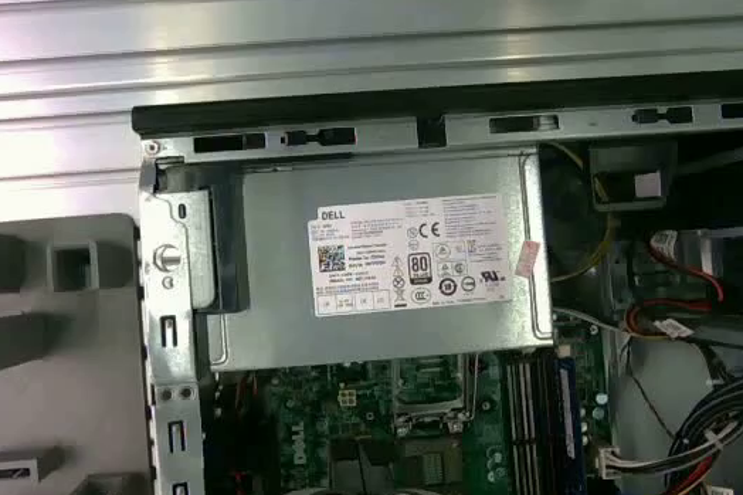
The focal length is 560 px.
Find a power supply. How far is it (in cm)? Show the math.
Pixel: (383, 263)
Opposite edges: (247, 266), (520, 246)
Span in pixels = sqrt((520 - 247)**2 + (266 - 246)**2) = 274 px
Physical span ~ 10.8 cm
Distance = focal length * physical span / span in pixels = 560 * 10.8 / 274 = 22.1 cm
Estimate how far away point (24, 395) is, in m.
0.360
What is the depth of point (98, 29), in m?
0.379
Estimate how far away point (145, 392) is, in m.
0.367
